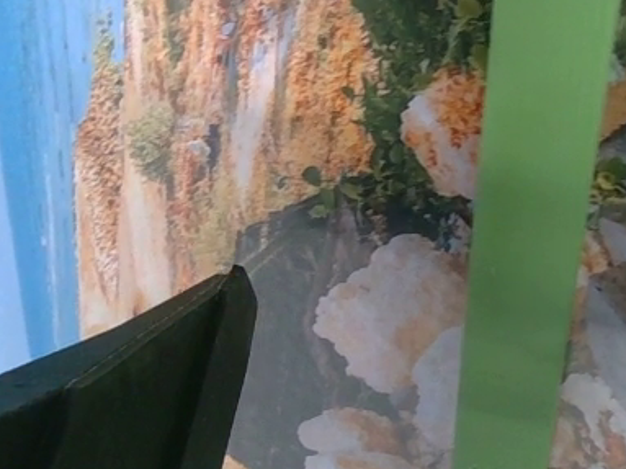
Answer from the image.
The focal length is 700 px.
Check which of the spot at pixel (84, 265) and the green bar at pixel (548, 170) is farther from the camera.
The spot at pixel (84, 265)
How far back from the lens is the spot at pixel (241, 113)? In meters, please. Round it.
Around 0.17 meters
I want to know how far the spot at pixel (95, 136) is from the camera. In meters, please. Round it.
Around 0.20 meters
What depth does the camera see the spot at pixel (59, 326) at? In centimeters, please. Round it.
Around 23 centimeters
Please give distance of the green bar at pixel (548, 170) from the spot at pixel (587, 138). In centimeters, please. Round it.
Around 1 centimeter
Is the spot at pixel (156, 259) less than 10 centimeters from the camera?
No
